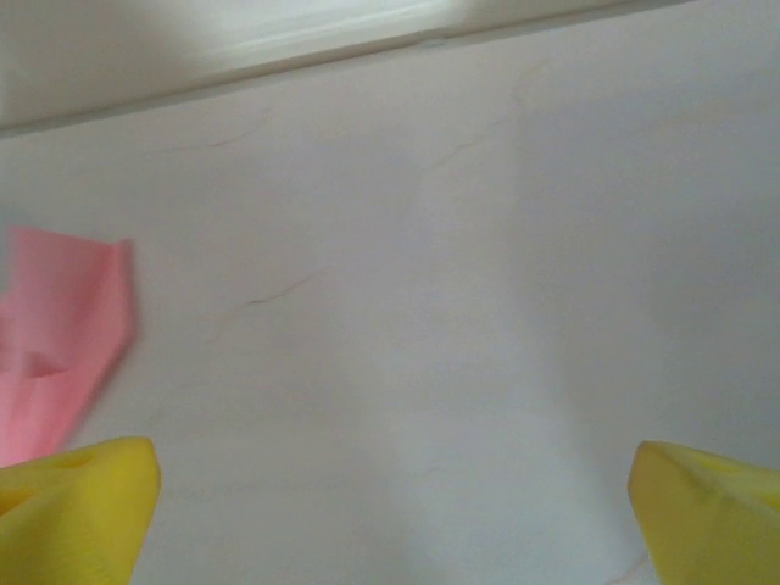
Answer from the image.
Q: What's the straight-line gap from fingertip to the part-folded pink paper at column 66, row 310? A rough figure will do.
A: 35 centimetres.
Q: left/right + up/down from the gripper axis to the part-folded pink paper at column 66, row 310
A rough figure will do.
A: 24 centimetres left / 10 centimetres down.
